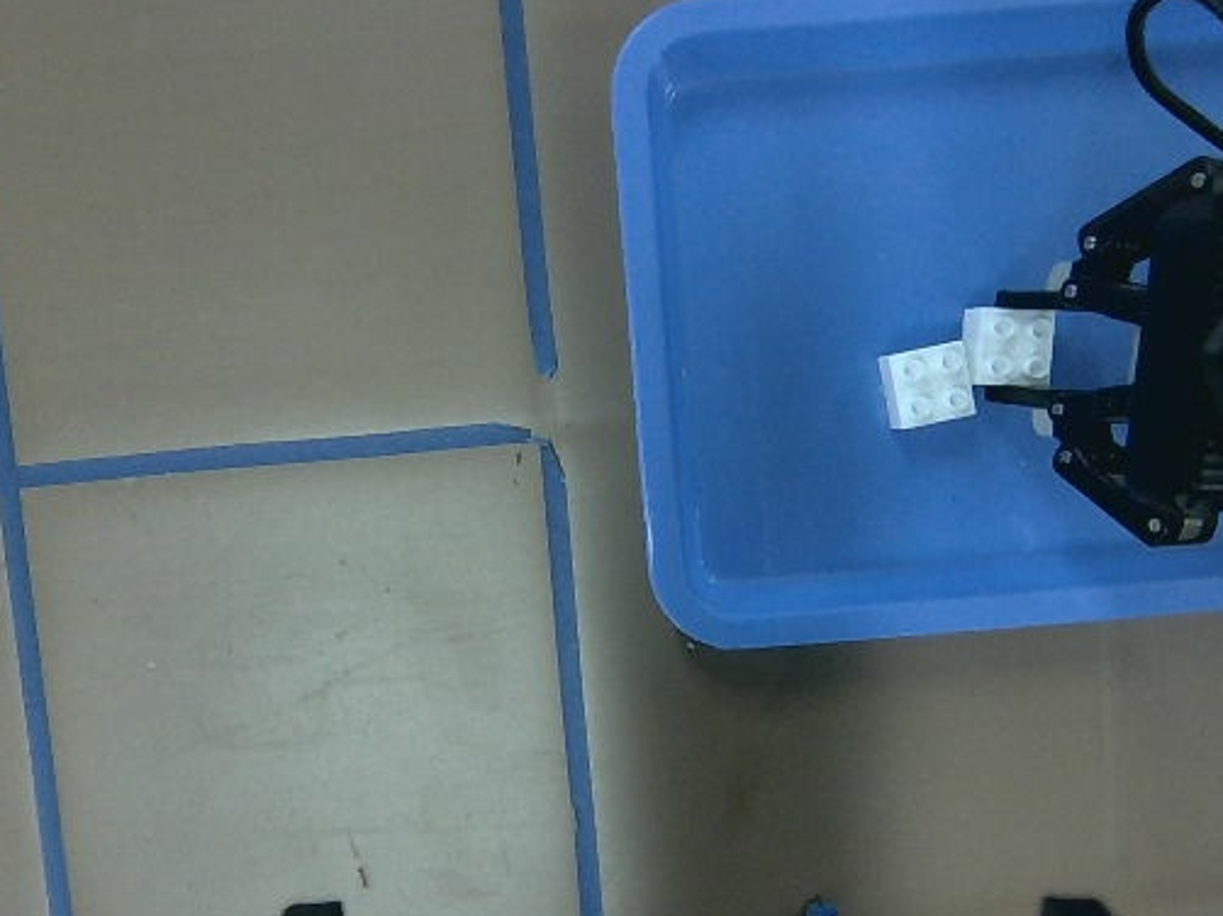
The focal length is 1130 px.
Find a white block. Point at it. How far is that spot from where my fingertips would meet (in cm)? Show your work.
Where the fingertips would meet: pixel (698, 911), depth ~ 16.0 cm
White block: pixel (926, 381), depth ~ 47.6 cm
Ahead = object depth - fingertip depth = 47.6 - 16.0 = 31.6 cm
Right of the fingertips ~ 12.1 cm
Down from the fingertips ~ -11.0 cm
Straight-line distance = sqrt(ahead**2 + right**2 + down**2) = sqrt(31.6**2 + 12.1**2 + (-11.0)**2) = 35.6 cm
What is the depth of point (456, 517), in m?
0.50
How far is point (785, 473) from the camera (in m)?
0.50
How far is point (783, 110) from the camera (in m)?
0.48
